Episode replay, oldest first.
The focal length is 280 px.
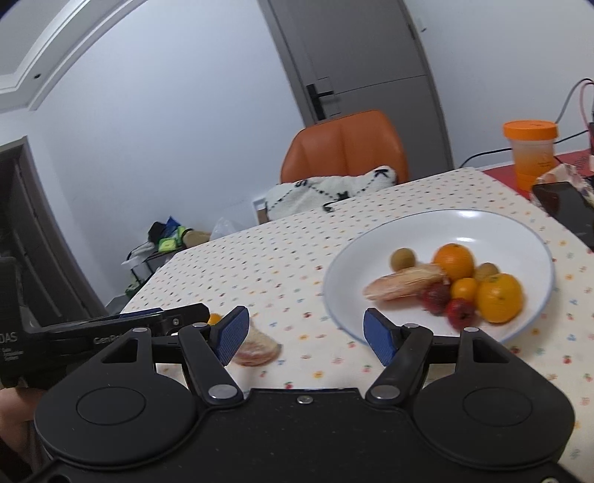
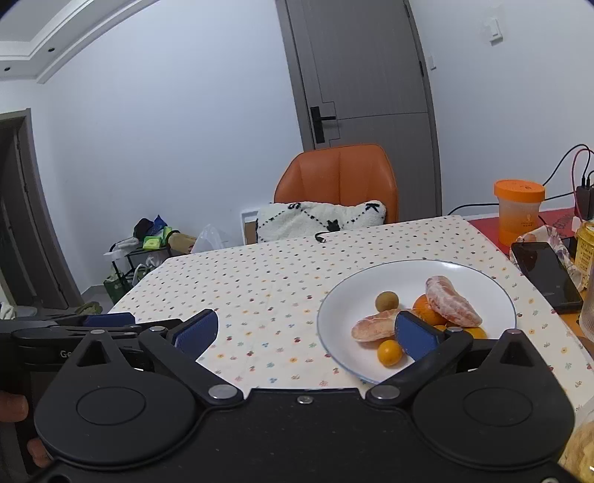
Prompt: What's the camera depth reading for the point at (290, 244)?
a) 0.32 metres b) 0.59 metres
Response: b

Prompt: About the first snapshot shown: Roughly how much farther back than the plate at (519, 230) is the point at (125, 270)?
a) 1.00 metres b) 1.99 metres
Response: b

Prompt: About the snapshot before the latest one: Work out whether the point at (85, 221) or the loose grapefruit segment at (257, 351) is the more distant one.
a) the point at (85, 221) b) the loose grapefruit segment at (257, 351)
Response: a

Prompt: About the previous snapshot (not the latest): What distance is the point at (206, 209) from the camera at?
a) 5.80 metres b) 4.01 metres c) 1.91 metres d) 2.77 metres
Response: c

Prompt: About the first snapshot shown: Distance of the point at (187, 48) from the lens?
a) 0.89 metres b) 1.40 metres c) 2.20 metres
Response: b

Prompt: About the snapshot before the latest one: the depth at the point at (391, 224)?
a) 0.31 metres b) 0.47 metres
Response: a

